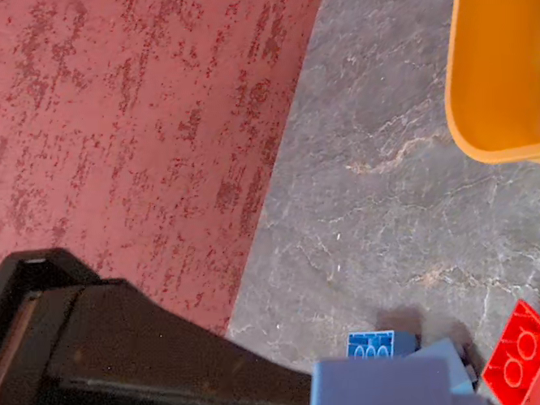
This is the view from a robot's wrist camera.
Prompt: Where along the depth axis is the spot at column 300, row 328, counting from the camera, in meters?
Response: 0.580 m

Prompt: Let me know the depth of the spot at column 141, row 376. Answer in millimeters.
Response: 124 mm

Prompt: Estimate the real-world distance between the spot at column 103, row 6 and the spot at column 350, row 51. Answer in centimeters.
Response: 31.5 cm

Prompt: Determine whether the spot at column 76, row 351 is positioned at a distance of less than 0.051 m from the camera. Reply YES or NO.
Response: NO

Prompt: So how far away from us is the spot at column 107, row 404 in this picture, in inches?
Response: 5.3 in

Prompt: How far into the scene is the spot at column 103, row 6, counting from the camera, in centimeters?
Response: 70.7 cm

